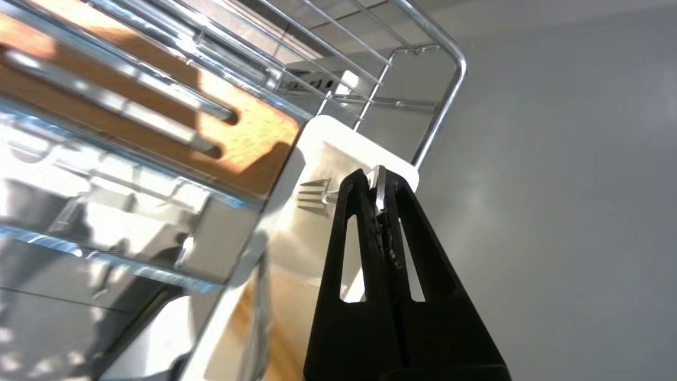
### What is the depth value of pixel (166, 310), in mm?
Depth: 528 mm.

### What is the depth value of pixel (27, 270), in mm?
Depth: 683 mm.

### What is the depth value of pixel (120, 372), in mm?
Depth: 513 mm.

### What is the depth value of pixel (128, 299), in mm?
Depth: 742 mm.

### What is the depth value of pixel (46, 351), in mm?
Depth: 699 mm.

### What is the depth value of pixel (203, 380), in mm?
Depth: 191 mm.

